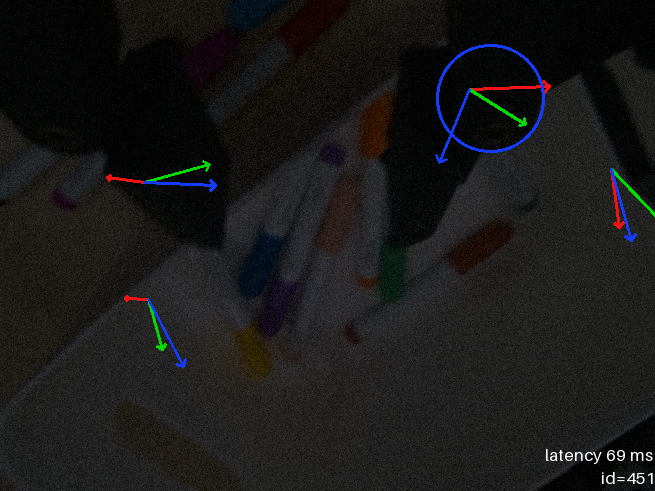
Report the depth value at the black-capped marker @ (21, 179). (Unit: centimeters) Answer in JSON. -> {"result_cm": 25.0}
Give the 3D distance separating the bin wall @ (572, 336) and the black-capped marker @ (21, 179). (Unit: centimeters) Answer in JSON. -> {"result_cm": 30.8}
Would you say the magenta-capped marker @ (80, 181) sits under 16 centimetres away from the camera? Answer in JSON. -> {"result": false}
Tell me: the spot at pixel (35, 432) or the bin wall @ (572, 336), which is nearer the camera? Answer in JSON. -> {"result": "spot at pixel (35, 432)"}
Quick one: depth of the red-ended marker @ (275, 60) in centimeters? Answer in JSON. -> {"result_cm": 23.0}
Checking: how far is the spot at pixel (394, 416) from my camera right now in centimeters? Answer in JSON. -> {"result_cm": 26.6}
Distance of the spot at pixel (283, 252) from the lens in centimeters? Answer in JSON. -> {"result_cm": 28.0}
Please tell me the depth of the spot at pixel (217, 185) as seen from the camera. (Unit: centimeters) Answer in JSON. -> {"result_cm": 9.5}
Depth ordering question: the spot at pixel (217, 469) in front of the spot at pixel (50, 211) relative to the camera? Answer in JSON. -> {"result": false}
